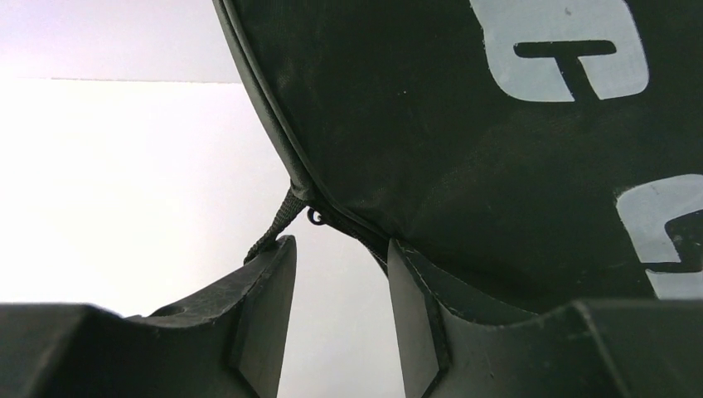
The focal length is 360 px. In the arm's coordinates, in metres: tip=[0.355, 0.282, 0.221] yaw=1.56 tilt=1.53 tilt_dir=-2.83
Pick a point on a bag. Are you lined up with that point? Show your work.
Bag: pixel (484, 123)
Going straight down, the gripper lands at: (525, 247)
Error right in the image ≈ 0.014 m (measured parallel to the ground, though from here the point appears left of the landing spot)
Error up in the image ≈ 0.052 m
Image right, in the arm's axes = (cos(yaw), sin(yaw)) = (cos(1.56), sin(1.56)) = (0.011, 1.000)
Image up, in the arm's axes = (-sin(yaw), cos(yaw)) = (-1.000, 0.011)
Move = error right × image right + error up × image up = 0.014 × (0.011, 1.000) + 0.052 × (-1.000, 0.011) = (-0.052, 0.015) m
Goal = tip + move = (0.355, 0.282) + (-0.052, 0.015) = (0.303, 0.297) m
Distance to move = √((-0.052)² + 0.015²) = 0.054 m
Lined up (within 0.02 m)? 0.054 ≥ 0.02, so no
